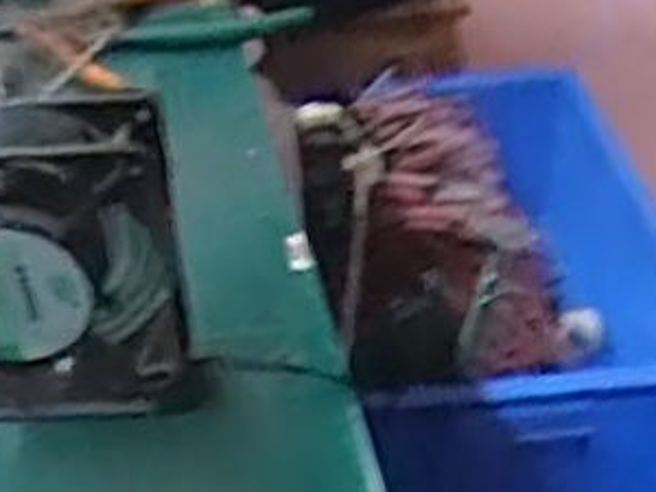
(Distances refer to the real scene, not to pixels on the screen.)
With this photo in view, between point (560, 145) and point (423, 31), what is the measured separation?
0.198m

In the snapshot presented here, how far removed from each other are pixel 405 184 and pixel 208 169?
658mm

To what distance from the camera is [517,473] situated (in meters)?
1.068

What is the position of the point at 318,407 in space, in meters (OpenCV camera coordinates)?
(-0.004, 0.062, 0.520)

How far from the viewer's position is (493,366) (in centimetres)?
106.9

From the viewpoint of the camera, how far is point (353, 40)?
137.7cm

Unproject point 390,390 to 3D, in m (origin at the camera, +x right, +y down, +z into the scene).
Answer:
(0.048, 0.112, 1.047)

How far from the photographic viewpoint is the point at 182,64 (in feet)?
2.504

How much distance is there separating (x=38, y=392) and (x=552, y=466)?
2.070 ft

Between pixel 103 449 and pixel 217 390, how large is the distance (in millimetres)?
49

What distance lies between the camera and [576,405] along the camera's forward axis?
3.489ft

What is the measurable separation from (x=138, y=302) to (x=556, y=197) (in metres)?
0.908

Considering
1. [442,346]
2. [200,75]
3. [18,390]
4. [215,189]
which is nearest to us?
[18,390]

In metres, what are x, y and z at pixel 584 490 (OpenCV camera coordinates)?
(0.208, 0.199, 1.106)

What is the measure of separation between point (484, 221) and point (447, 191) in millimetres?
57

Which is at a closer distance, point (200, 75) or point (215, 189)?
point (215, 189)

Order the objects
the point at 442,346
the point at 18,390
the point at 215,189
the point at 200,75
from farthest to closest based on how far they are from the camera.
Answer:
the point at 442,346 > the point at 200,75 > the point at 215,189 > the point at 18,390

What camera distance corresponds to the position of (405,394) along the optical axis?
3.381 feet

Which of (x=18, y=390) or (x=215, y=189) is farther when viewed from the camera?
(x=215, y=189)

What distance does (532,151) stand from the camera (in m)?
1.428

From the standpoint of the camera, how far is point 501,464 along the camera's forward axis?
3.475 ft

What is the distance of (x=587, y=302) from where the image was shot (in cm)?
134.1
